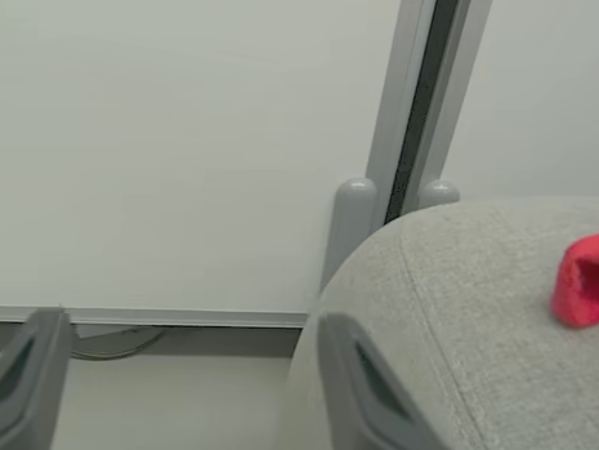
Could you estimate how far the surface at (180, 99) is from the camera (centimeters)?
Answer: 57cm
Give the 3D distance separating the surface at (407, 420) and the surface at (180, 99). Report lengths in centimeters.
Answer: 52cm
Work out how far the surface at (4, 237) is from the camera's viewpoint. Report lengths in centimeters.
Answer: 60cm
Distance from the surface at (52, 57) to the surface at (267, 243) (centimeters)?
Answer: 27cm
I need to know: is the surface at (52, 57) over 100cm from the camera?
Answer: no
What's the range from the camera to the surface at (267, 243) (centimeters)?
Answer: 65cm
How far does the camera sit from the surface at (255, 201) (centimeters)?
Answer: 62cm
From the viewpoint of this shot, is the surface at (407, 420) under 20cm away?
Answer: yes
